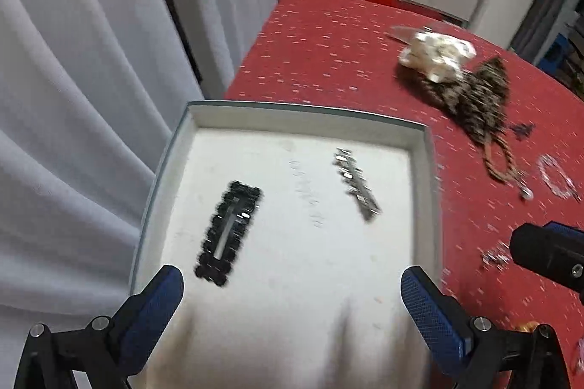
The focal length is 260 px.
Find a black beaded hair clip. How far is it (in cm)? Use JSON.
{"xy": [230, 219], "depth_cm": 19.6}
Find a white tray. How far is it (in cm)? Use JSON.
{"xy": [308, 349], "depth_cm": 16.5}
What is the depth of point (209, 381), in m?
0.155
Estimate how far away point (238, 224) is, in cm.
19.5
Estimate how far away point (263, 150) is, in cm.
22.7
